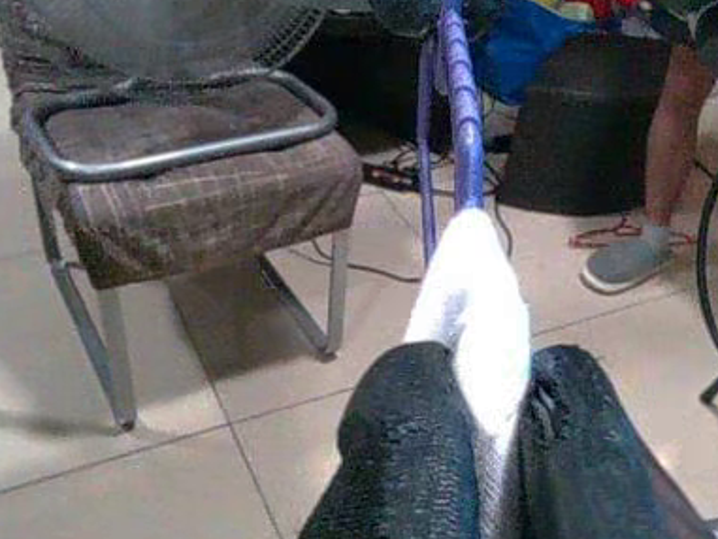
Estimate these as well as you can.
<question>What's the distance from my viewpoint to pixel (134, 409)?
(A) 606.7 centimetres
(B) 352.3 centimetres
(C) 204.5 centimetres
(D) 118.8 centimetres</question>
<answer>(D) 118.8 centimetres</answer>
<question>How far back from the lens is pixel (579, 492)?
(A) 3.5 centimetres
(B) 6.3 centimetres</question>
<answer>(B) 6.3 centimetres</answer>
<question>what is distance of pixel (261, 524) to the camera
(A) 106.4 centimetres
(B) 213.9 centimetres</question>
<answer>(A) 106.4 centimetres</answer>
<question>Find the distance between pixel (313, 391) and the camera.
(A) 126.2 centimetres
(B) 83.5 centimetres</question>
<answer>(A) 126.2 centimetres</answer>
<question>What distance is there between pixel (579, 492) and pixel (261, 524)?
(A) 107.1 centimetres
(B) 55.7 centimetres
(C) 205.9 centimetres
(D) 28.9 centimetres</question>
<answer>(A) 107.1 centimetres</answer>
